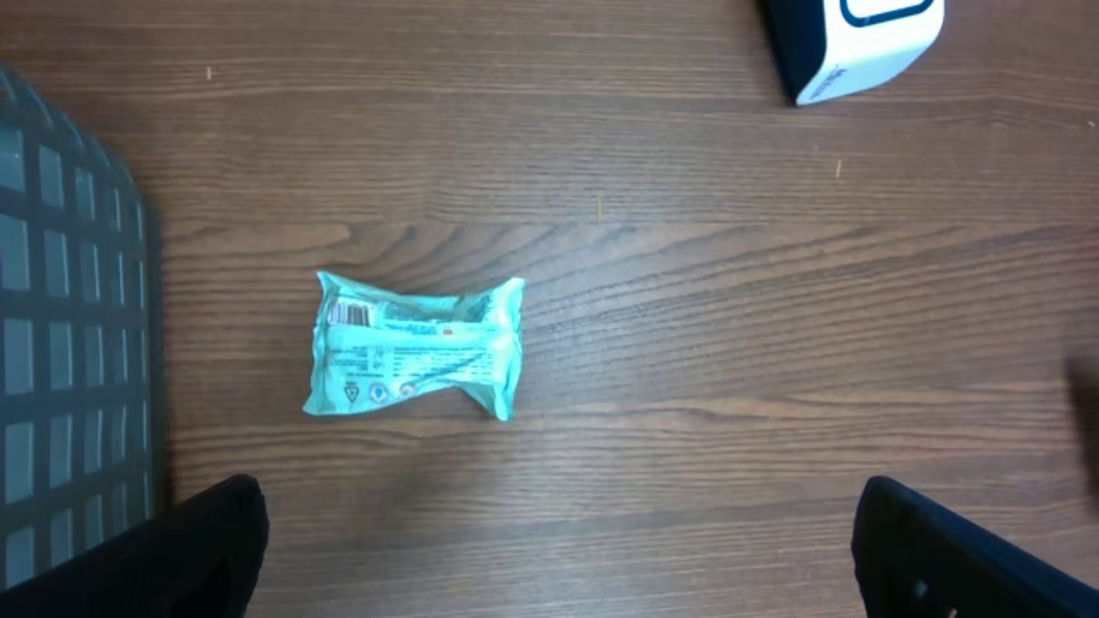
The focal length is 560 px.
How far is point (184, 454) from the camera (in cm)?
32.6
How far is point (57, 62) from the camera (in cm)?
33.1
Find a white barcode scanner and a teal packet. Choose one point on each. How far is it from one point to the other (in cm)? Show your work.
White barcode scanner: at (849, 42), depth ~ 34.7 cm
Teal packet: at (402, 345), depth ~ 31.9 cm
Offset in the image plane ~ 33.1 cm
Depth offset = 34.7 - 31.9 = 2.8 cm
Straight-line distance = sqrt(offset in the image plane**2 + depth offset**2) = sqrt(33.1**2 + 2.8**2) = 33.2 cm
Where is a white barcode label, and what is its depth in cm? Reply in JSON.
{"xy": [349, 311], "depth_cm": 32.2}
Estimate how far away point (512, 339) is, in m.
0.327
